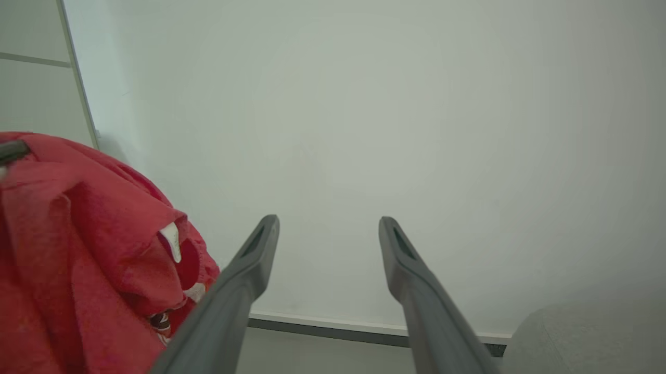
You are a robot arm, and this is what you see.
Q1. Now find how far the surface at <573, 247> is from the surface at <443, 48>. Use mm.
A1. 512 millimeters

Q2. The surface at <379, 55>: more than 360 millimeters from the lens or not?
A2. Yes

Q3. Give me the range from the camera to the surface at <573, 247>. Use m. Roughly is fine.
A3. 0.54 meters

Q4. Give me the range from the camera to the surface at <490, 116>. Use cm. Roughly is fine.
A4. 52 centimeters

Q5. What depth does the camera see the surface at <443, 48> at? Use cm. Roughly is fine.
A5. 51 centimeters

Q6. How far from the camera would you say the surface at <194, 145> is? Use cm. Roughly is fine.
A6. 76 centimeters

